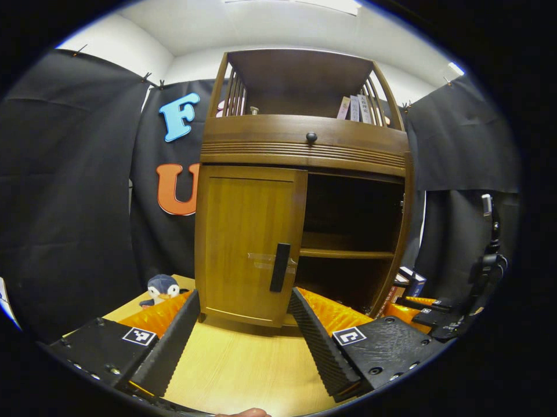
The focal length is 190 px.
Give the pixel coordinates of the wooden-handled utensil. Wooden-handled utensil not found
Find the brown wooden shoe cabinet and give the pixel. <305, 147>
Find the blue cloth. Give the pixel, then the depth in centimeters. No blue cloth in this image
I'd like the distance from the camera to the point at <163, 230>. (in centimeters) 83.0 cm
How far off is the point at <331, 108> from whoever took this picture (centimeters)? 75.1 cm
